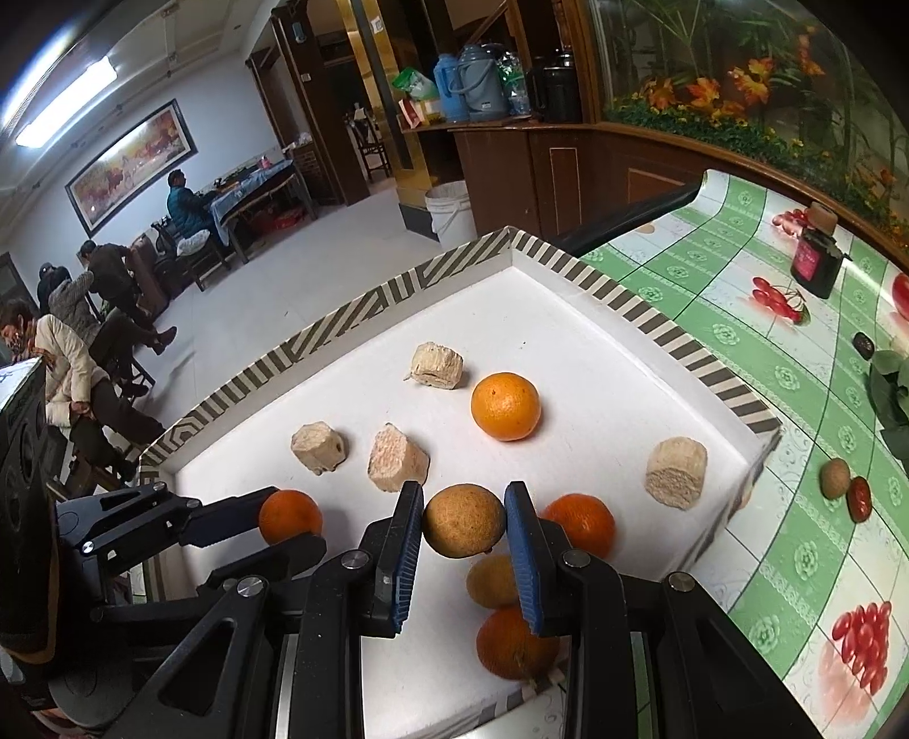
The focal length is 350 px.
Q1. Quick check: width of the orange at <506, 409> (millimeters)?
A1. 33 mm.

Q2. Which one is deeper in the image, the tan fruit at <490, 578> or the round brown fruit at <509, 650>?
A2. The tan fruit.

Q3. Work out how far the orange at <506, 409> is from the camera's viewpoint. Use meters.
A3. 0.159 m.

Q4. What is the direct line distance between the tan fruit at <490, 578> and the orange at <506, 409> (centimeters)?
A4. 7.5 cm.

